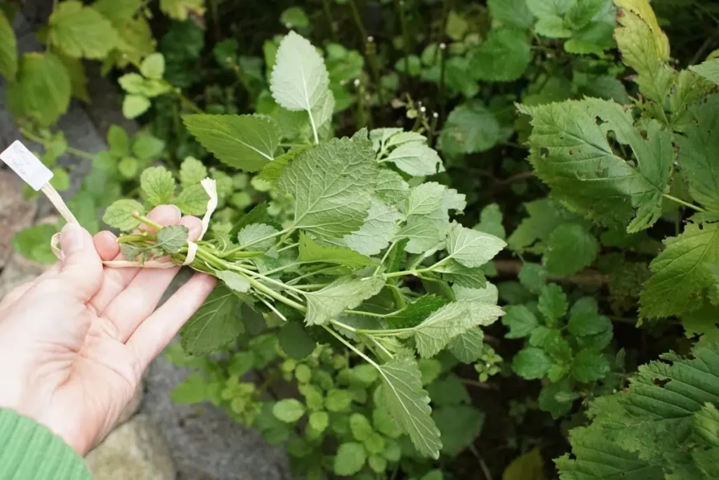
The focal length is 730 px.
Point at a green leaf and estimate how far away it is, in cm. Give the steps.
Pixel: (598, 163)
Edges: (519, 107), (661, 199)
Apparent span = √((661 − 519)² + (199 − 107)²) = 169 px
Real span ≈ 14.1 cm
Depth = focal length × real span / apparent span = 730 × 14.1 / 169 = 60.9 cm
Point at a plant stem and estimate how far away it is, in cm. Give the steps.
Pixel: (683, 203)
Edges: (663, 194), (706, 211)
Apparent span = √((706 − 663)² + (211 − 194)²) = 46 px
Real span ≈ 3.7 cm
Depth = focal length × real span / apparent span = 730 × 3.7 / 46 = 58.7 cm
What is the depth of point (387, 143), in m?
0.616
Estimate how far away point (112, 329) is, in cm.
61.7
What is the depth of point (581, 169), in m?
0.613
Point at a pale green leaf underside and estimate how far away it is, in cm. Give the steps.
Pixel: (411, 403)
Edges: (392, 359), (433, 457)
Apparent span = √((433 − 392)² + (457 − 359)²) = 106 px
Real span ≈ 7.5 cm
Depth = focal length × real span / apparent span = 730 × 7.5 / 106 = 51.7 cm
